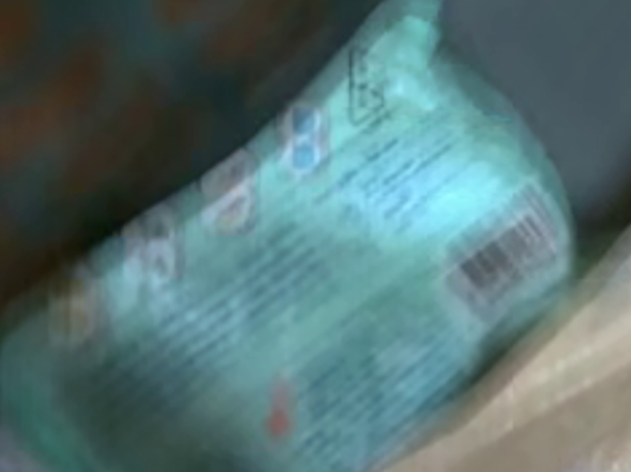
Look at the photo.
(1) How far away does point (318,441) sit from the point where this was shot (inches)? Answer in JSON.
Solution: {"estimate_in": 7.4}
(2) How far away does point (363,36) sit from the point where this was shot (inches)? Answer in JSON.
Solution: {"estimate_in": 7.5}
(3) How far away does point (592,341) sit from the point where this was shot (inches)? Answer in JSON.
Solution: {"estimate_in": 7.2}
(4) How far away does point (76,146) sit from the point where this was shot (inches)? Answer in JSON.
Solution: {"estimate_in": 6.5}
